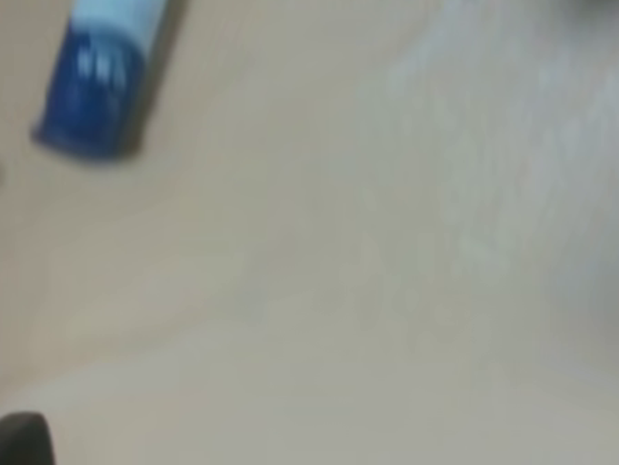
Tell me the distance from the viewpoint to the bottle at pixel (116, 39).
a) 289 mm
b) 500 mm
-> b
What's the z-distance of the surface at (359, 337) from the camera?
a) 473 mm
b) 771 mm
c) 290 mm
-> a
Distance of the surface at (432, 355) from the lens?
a) 329 mm
b) 464 mm
-> b
Tell me the distance from the viewpoint to the surface at (572, 37).
a) 351 mm
b) 503 mm
-> b
If you stretched a string from the surface at (153, 349) straight to the bottle at pixel (116, 39), how long would it be?
a) 182 mm
b) 129 mm
c) 257 mm
-> a
